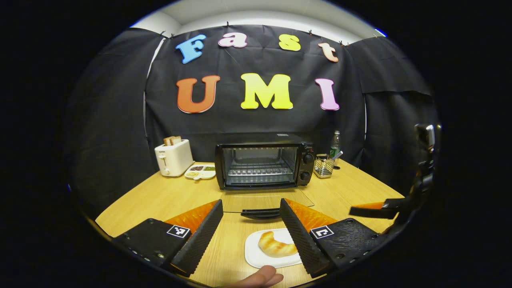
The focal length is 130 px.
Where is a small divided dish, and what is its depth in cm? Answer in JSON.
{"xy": [200, 171], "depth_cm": 54.2}
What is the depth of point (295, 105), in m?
0.75
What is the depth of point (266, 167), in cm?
53.1
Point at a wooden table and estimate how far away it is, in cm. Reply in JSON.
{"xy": [168, 198], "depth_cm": 33.7}
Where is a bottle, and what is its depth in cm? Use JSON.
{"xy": [335, 144], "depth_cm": 56.8}
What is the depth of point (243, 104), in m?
0.74
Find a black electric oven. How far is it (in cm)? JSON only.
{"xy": [264, 166], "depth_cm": 54.4}
